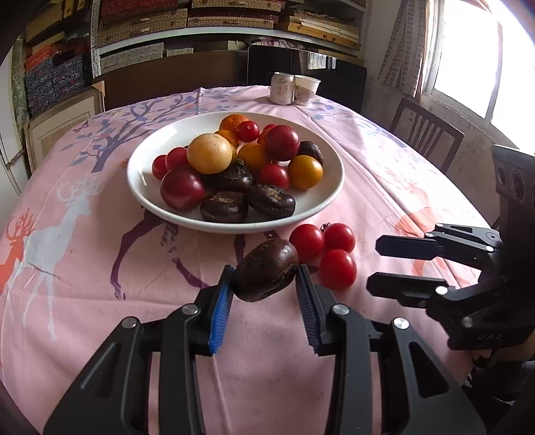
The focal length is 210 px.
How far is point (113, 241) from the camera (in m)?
0.160
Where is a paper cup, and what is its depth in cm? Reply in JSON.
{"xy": [305, 85], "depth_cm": 46.5}
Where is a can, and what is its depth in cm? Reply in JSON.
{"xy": [281, 92], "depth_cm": 47.5}
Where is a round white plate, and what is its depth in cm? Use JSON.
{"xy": [179, 133], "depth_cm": 26.9}
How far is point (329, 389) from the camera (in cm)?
9.6
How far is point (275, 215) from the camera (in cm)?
16.1
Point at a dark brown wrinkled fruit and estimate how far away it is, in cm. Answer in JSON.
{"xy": [268, 268], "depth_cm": 9.8}
